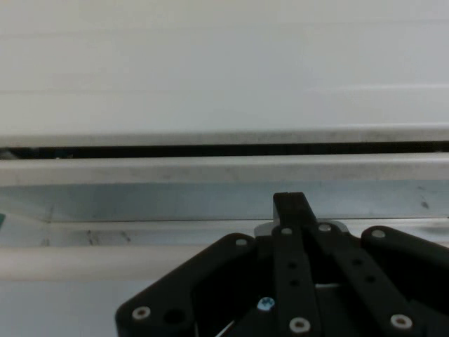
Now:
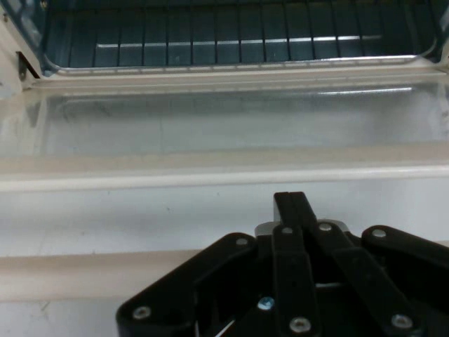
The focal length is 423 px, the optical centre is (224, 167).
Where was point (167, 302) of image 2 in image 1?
on the gripper
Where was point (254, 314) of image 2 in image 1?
on the gripper
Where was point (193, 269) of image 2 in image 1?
on the gripper
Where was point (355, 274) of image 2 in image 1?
on the gripper
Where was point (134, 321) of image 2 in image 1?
on the gripper
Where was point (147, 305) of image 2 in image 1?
on the gripper
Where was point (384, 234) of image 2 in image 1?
on the gripper
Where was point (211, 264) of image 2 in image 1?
on the gripper
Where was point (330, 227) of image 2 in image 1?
on the gripper
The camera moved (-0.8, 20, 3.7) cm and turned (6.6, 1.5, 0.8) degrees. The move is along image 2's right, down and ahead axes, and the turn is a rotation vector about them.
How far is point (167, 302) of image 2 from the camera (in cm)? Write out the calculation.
Match in image 1: it moves with the camera, so can't triangulate
Estimated depth ~ 11.1 cm
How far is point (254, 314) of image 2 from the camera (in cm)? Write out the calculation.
Match in image 1: it moves with the camera, so can't triangulate
Estimated depth ~ 10.9 cm
